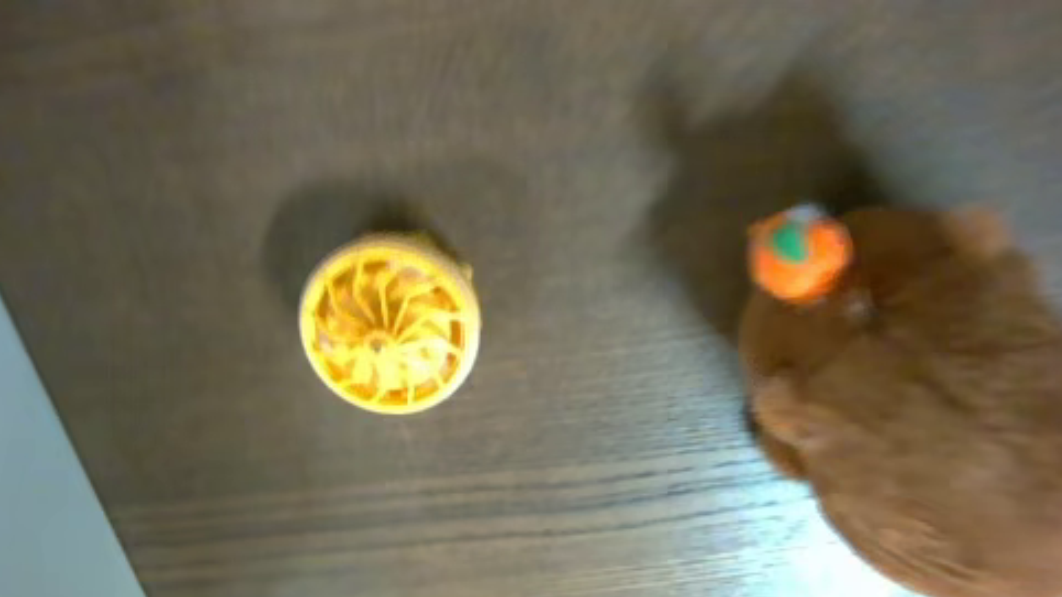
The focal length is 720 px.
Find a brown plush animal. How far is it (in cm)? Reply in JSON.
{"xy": [979, 439], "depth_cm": 15.6}
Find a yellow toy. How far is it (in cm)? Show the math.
Location: (391, 318)
Opposite edges: (300, 323), (479, 323)
Apparent size = 479 - 300 = 179 px
Real size: about 5.1 cm
Depth = focal length * real size / apparent size = 720 * 5.1 / 179 = 20.5 cm
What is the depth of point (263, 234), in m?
0.22
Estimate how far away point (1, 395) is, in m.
0.21
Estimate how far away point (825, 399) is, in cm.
17.9
